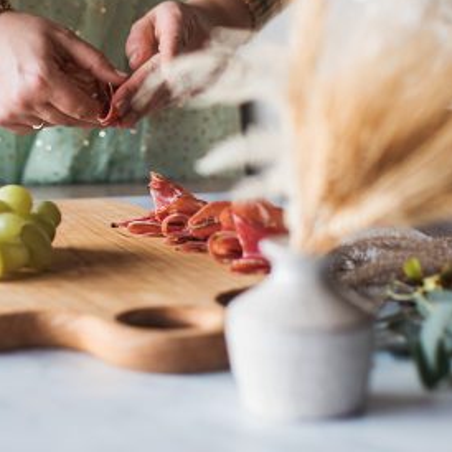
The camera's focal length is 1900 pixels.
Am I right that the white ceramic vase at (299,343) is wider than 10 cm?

no

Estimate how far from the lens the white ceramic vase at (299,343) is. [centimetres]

96.9 cm

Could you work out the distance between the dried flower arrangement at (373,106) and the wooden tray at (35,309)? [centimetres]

24.4 cm

